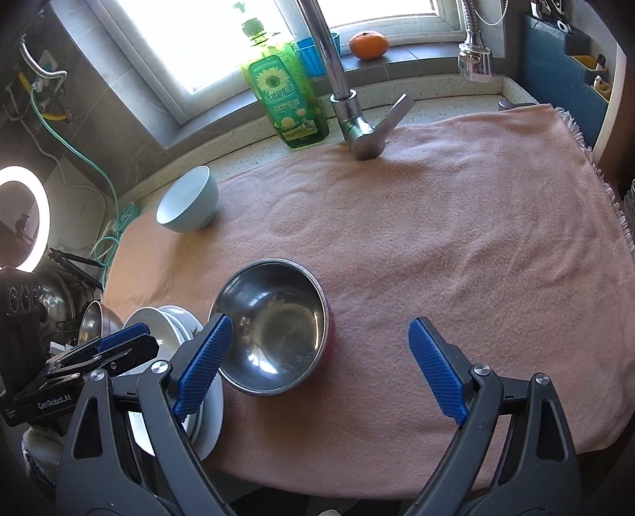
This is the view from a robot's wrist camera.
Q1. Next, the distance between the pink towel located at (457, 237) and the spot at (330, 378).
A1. 16.9 cm

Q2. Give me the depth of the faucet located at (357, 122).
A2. 27.1 cm

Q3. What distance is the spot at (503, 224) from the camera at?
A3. 18.8 cm

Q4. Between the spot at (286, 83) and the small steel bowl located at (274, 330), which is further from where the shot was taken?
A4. the spot at (286, 83)

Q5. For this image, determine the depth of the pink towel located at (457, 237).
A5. 20.1 cm

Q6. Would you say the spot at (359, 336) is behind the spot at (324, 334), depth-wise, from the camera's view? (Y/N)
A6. Y

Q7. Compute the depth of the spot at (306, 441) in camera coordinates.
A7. 16.6 cm

